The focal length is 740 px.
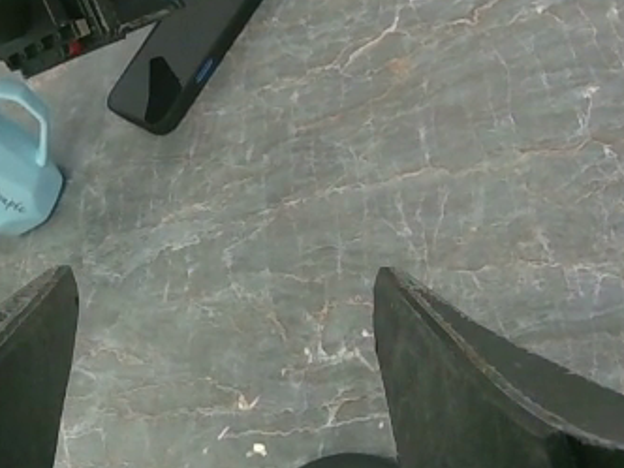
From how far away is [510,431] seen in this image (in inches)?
3.23

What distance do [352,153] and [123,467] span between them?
0.208m

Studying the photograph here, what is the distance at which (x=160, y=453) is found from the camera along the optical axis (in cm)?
38.2

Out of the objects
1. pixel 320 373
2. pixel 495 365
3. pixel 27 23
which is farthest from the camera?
pixel 27 23

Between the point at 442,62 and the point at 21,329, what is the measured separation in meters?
0.326

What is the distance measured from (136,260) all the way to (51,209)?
0.098 meters

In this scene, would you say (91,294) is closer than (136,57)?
Yes

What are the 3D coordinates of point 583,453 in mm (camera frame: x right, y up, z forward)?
(23, -19, 66)

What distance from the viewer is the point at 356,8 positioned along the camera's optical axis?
1.456 ft

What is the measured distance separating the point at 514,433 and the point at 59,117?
0.538 m

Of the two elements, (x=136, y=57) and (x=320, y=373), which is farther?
(x=136, y=57)

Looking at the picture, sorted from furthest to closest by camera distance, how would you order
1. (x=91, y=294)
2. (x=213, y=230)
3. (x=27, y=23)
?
(x=91, y=294), (x=213, y=230), (x=27, y=23)

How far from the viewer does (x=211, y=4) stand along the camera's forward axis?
501 mm

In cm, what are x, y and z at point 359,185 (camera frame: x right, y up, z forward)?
(2.4, 2.6, 38.9)

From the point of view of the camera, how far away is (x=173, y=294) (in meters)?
0.423

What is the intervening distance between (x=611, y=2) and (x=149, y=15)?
0.253m

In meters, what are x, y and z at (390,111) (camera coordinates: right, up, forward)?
(0.041, 0.066, 0.399)

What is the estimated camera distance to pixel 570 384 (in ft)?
0.305

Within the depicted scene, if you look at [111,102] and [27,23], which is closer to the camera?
[27,23]

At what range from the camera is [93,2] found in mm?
380

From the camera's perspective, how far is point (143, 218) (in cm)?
46.1

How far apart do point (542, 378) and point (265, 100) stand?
14.72 inches

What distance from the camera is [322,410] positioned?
1.142 feet
